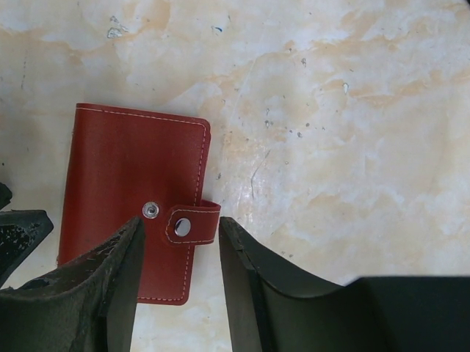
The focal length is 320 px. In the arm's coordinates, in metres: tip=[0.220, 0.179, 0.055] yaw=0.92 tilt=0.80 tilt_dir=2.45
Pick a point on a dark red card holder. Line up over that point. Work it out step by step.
Dark red card holder: pixel (139, 149)
Where the gripper would land: (181, 215)
Offset right in the image ≈ -0.022 m
Offset up in the image ≈ 0.034 m
Image right, in the arm's axes = (cos(yaw), sin(yaw)) = (cos(0.92), sin(0.92)) = (0.606, 0.796)
Image up, in the arm's axes = (-sin(yaw), cos(yaw)) = (-0.796, 0.606)
Move = offset right × image right + offset up × image up = -0.022 × (0.606, 0.796) + 0.034 × (-0.796, 0.606) = (-0.040, 0.003) m
Target = tip + move = (0.220, 0.179) + (-0.040, 0.003) = (0.180, 0.182) m
Distance to move = √((-0.040)² + 0.003²) = 0.040 m
Already lined up (within 0.02 m)? 0.040 ≥ 0.02, so no
